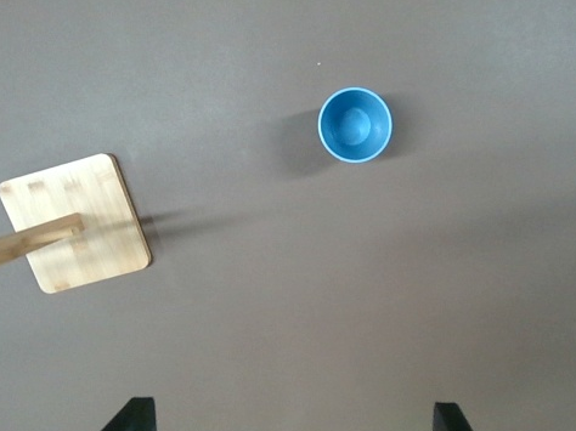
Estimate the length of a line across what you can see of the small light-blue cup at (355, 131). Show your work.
Physical size ≈ 8.2 cm
Edges: (355, 88), (355, 162)
Size in the image = 162 − 88 = 74 px
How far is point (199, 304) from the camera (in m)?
0.667
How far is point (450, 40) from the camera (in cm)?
58.5
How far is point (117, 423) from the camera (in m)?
0.131
